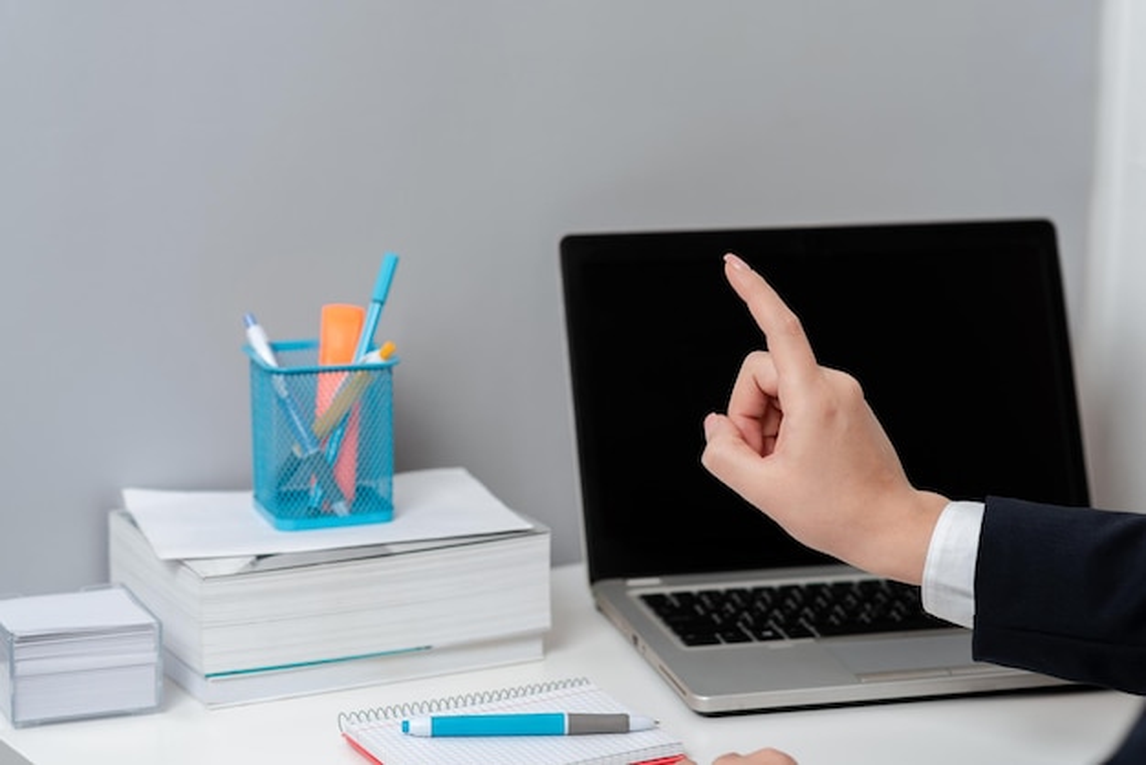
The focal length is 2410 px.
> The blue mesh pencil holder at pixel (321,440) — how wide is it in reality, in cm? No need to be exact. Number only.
9
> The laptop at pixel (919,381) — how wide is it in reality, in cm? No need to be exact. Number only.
40
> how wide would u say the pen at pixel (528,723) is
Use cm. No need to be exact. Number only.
1
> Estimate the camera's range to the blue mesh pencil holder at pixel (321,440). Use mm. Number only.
1478
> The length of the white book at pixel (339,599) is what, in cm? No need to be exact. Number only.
26
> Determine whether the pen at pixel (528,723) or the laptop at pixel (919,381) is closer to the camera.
pen
